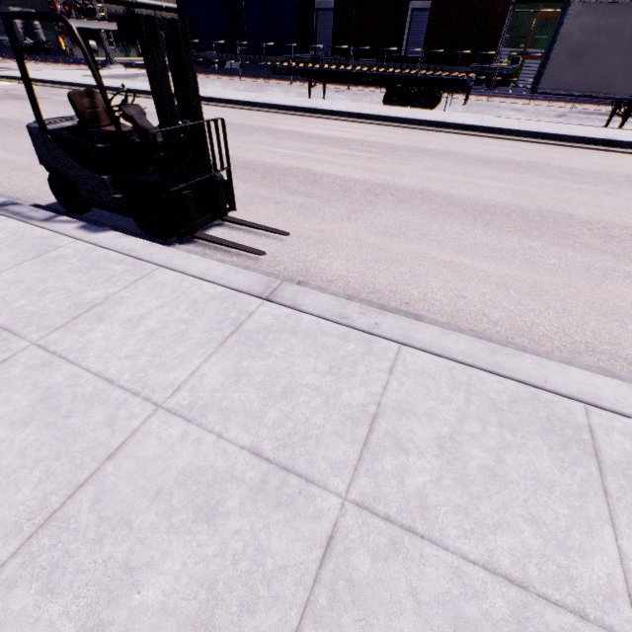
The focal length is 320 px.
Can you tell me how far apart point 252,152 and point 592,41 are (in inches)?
526

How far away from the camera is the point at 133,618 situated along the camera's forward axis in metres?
1.26

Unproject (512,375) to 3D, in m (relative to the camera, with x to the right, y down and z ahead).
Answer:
(1.40, 0.43, 2.26)

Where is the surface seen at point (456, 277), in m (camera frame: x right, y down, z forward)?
(1.68, -0.45, 3.78)

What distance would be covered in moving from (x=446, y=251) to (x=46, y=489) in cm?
449

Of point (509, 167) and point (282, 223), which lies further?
point (509, 167)

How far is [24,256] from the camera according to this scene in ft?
10.9

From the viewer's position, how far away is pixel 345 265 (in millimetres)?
3918

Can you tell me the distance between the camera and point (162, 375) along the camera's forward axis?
218 cm

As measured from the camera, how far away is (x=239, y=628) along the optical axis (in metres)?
1.25

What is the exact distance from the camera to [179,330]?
8.32 ft

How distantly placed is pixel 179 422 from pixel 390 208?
4.76m

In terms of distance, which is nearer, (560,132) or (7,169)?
(7,169)

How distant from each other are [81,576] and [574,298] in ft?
15.3

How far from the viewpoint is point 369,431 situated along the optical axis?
6.30ft

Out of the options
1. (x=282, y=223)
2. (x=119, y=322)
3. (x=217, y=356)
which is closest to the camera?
(x=217, y=356)

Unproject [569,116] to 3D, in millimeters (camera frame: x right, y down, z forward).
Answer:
(13063, -10313, 16297)

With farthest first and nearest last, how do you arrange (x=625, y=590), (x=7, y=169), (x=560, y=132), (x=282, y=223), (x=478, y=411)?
(x=560, y=132), (x=7, y=169), (x=282, y=223), (x=478, y=411), (x=625, y=590)

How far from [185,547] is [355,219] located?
455cm

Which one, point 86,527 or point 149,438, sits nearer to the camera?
point 86,527

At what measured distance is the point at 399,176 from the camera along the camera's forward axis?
6859mm

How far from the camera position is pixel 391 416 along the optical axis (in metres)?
2.00

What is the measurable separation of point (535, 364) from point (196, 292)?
9.41ft
